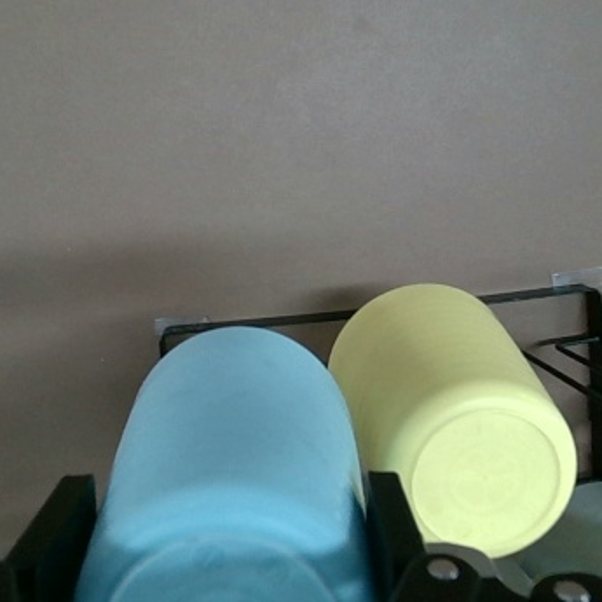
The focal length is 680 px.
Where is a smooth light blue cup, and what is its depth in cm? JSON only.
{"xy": [227, 545], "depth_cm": 11.8}
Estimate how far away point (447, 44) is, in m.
0.34
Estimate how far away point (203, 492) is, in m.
0.12
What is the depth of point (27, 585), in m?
0.12
